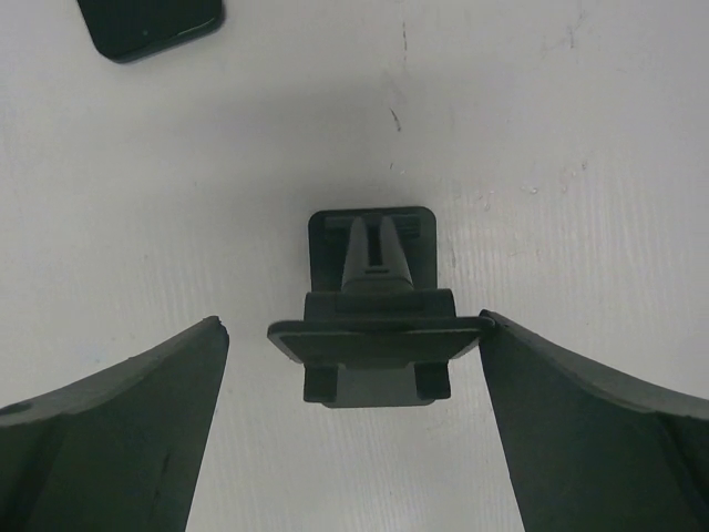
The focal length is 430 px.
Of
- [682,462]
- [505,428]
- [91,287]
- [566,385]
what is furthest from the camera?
[91,287]

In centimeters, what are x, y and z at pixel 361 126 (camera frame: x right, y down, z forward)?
(0.3, -7.9, 23.6)

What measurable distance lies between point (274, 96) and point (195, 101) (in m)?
0.044

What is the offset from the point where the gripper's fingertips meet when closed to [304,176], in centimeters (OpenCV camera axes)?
(-2.7, -7.1, 9.2)

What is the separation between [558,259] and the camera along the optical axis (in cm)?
24.2

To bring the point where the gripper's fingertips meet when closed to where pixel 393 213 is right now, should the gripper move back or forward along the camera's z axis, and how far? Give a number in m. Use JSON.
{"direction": "forward", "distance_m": 0.087}

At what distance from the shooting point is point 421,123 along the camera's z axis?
234 mm

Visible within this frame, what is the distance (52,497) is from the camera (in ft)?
0.213

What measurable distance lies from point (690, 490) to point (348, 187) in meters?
0.204

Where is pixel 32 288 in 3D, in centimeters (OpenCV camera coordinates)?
(-19.4, 1.0, 25.7)

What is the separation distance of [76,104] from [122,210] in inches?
2.46

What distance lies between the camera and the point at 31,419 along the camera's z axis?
67mm

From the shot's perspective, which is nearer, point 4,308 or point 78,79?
point 78,79

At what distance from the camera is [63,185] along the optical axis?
9.73 inches

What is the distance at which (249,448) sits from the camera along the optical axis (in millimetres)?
266

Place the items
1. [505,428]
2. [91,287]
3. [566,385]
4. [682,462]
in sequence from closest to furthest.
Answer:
[682,462] → [566,385] → [505,428] → [91,287]

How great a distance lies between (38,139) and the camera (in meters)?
0.244

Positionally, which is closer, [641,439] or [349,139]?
[641,439]

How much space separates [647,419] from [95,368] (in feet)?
0.942

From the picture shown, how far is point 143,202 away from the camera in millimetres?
247

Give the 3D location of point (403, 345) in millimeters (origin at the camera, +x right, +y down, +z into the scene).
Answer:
(15, 23, 135)

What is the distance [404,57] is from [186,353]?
7.58 inches

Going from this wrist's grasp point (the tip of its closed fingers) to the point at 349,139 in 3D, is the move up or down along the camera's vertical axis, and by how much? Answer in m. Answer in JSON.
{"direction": "up", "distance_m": 0.090}

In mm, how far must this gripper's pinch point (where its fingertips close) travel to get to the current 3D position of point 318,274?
96

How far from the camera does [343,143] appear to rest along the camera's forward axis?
0.238 meters

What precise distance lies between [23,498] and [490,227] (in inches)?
8.84

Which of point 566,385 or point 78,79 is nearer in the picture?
point 566,385
